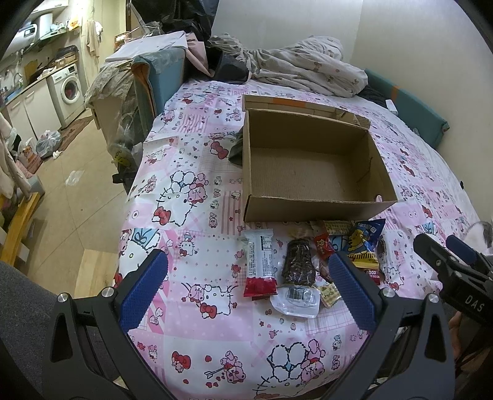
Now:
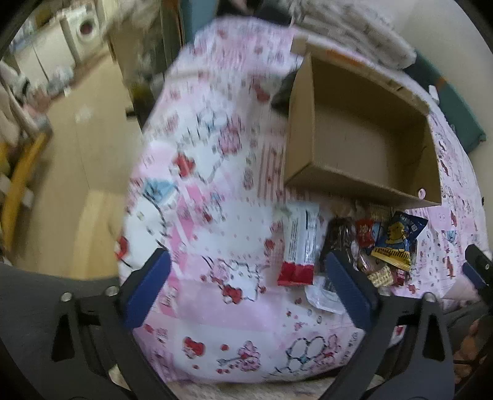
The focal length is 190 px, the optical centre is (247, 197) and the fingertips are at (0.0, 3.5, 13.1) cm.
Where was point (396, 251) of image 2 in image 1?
[359, 254]
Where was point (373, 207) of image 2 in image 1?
[327, 223]
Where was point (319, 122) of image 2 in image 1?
[268, 164]
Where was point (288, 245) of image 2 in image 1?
[248, 264]
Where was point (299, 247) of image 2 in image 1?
[257, 264]
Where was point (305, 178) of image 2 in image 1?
[257, 210]
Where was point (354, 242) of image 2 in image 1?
[315, 256]
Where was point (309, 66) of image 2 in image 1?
[247, 120]
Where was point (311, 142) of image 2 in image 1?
[249, 181]
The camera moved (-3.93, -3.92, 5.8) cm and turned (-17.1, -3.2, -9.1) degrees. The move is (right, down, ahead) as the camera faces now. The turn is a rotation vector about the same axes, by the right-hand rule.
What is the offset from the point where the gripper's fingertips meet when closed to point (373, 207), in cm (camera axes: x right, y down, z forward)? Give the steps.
Match in image 1: (327, 223)
Lens distortion: too large to triangulate
Depth: about 25.5 cm
Right of the camera: about 20.0 cm
Down from the camera: about 1.6 cm
Offset = (right, down, depth) - fingertips = (20.0, 1.6, 25.5) - (0.0, 3.5, 13.1) = (20.0, -1.9, 12.4) cm
If I closed now, would that point be between the fingertips? no
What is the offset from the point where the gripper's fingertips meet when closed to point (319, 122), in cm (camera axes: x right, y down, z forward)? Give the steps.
Match in image 1: (268, 164)
Lens distortion: too large to triangulate
Depth: about 29.5 cm
Right of the camera: about 12.5 cm
Down from the camera: about -13.1 cm
Offset = (right, down, depth) - fingertips = (12.5, -13.1, 29.5) - (0.0, 3.5, 13.1) = (12.5, -16.6, 16.4) cm
If I closed now, would that point be between the fingertips? no
